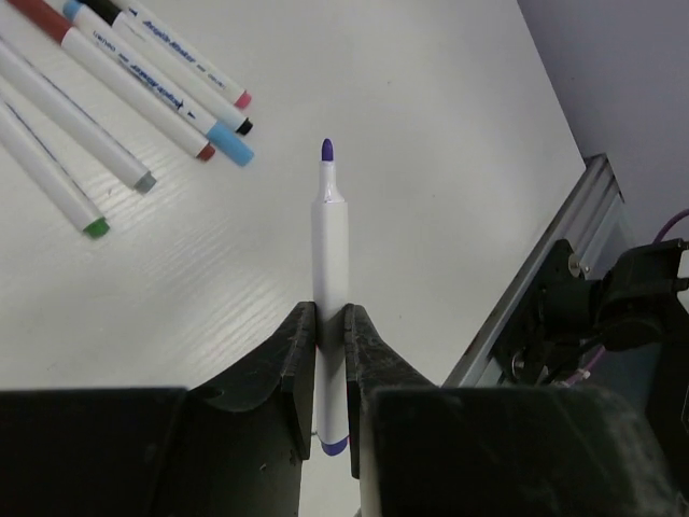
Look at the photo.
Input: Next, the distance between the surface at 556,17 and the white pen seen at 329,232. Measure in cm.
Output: 58.1
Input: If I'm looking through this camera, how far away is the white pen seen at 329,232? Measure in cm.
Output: 13.4
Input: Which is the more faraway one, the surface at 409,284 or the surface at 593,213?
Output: surface at 593,213
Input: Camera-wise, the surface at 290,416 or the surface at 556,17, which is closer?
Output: surface at 290,416
